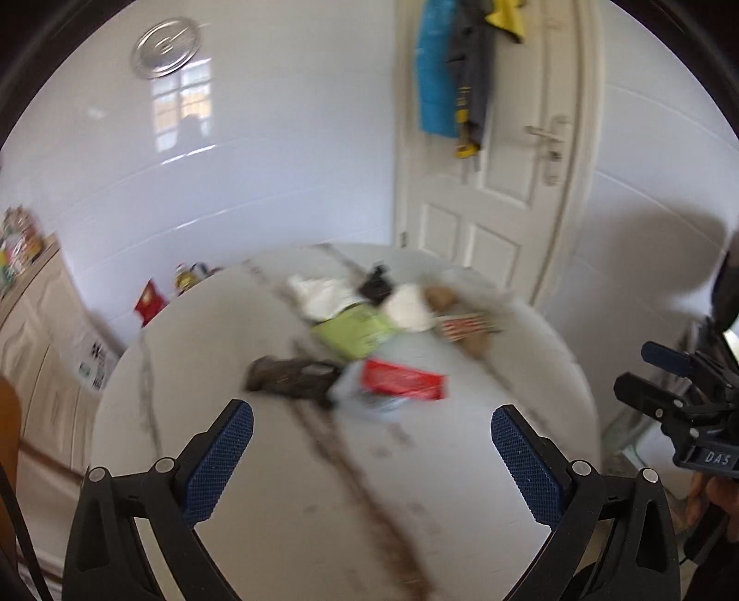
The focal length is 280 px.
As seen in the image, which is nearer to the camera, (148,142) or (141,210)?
(148,142)

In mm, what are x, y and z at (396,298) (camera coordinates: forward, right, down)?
(340, 28, -26)

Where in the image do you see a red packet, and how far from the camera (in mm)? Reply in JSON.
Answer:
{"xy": [402, 382], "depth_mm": 265}

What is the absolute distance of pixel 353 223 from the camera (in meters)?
1.529

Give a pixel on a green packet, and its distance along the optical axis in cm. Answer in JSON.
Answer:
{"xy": [353, 333], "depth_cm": 32.1}

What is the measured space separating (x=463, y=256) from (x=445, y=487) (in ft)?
3.969

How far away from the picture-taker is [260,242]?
1.305m

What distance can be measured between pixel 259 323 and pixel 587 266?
0.940m

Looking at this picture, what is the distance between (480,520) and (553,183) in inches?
38.10

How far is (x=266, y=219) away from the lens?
4.128 ft

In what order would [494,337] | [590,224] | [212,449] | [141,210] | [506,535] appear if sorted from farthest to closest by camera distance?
[141,210] → [590,224] → [494,337] → [506,535] → [212,449]

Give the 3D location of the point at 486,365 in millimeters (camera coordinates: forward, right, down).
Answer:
(306, 125, 48)

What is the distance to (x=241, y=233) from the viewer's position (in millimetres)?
1228

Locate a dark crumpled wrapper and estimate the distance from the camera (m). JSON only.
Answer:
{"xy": [290, 377], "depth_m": 0.281}

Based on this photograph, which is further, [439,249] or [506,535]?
[439,249]

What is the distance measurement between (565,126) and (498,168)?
338 millimetres

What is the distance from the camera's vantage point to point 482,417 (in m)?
0.257

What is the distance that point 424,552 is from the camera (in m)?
0.166

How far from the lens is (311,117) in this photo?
1.077 metres

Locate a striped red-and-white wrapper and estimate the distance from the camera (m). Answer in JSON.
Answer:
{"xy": [464, 326], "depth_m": 0.339}

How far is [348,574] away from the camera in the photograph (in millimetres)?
152
